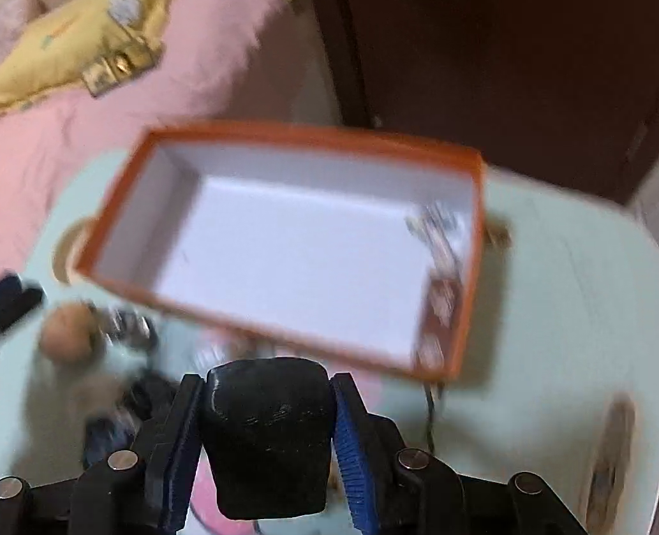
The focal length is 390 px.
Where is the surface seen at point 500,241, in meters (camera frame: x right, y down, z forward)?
(0.128, -0.020, 0.275)

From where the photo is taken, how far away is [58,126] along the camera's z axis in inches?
23.75

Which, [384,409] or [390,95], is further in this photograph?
[390,95]

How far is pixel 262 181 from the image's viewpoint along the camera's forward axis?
1.048 ft

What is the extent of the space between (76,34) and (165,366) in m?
0.75

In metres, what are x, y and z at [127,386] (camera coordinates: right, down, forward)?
(-0.149, 0.089, 0.258)

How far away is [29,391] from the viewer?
0.27 metres

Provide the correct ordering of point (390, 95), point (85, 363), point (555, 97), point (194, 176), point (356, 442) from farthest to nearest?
point (390, 95) → point (555, 97) → point (194, 176) → point (85, 363) → point (356, 442)

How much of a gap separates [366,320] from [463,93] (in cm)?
70.4

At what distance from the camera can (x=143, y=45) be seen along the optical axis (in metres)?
0.58

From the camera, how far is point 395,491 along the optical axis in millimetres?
70

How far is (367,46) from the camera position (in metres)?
0.76

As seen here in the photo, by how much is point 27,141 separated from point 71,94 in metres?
0.14

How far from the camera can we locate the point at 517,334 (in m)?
0.24

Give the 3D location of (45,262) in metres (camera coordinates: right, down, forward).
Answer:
(-0.281, -0.008, 0.322)

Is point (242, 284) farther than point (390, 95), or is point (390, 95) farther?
point (390, 95)

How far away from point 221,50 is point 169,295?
0.49m

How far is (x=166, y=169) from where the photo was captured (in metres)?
0.32

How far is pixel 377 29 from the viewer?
709 millimetres

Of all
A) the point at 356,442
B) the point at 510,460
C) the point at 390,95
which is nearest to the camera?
the point at 356,442

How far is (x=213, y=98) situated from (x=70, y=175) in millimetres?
262

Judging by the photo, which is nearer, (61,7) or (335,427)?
(335,427)

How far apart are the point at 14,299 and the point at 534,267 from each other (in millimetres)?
335
